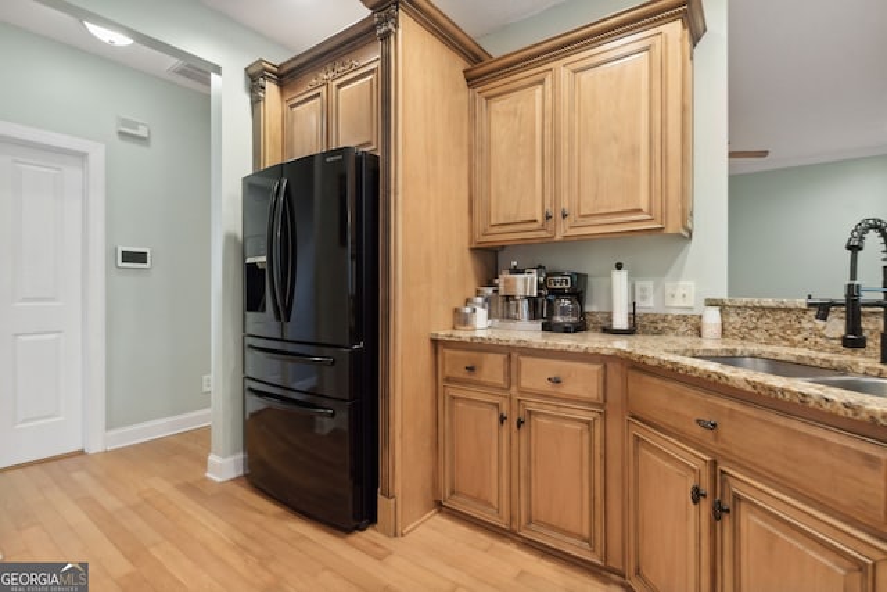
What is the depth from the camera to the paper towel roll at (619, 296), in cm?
192.0
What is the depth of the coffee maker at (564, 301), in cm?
199.5
